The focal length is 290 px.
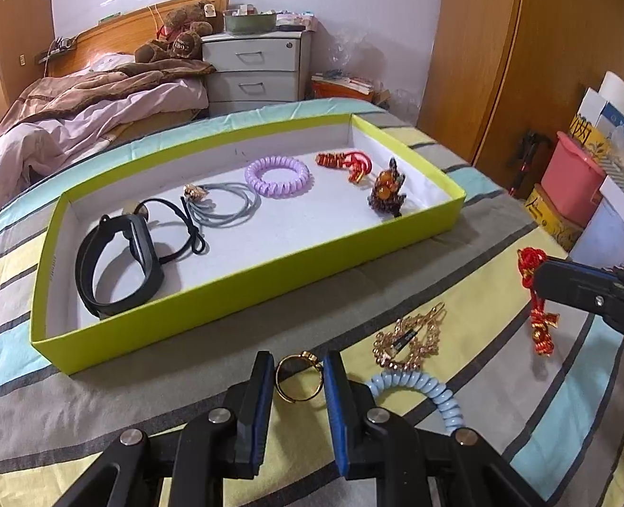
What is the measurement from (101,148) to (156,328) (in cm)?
76.0

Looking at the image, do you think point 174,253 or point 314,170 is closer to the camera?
point 174,253

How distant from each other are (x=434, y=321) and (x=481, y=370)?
4.0 cm

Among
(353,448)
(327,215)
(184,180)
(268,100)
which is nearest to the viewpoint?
(353,448)

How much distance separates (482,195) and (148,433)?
1.044ft

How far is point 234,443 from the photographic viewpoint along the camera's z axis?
0.066m

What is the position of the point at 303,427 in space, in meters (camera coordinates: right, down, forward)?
(-0.003, 0.075, 0.110)

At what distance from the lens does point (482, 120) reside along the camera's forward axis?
71.9cm

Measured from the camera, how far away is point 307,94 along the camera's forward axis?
120.3 cm

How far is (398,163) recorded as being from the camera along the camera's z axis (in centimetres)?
23.9

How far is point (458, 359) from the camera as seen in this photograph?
5.34 inches

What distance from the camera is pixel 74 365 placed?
4.11 inches

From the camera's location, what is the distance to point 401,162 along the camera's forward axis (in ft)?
0.770

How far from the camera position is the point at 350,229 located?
19.5cm

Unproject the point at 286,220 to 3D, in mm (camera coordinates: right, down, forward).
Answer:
(-17, -22, 196)

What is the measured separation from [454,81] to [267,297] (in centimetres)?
120.7

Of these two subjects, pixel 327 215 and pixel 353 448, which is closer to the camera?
pixel 353 448
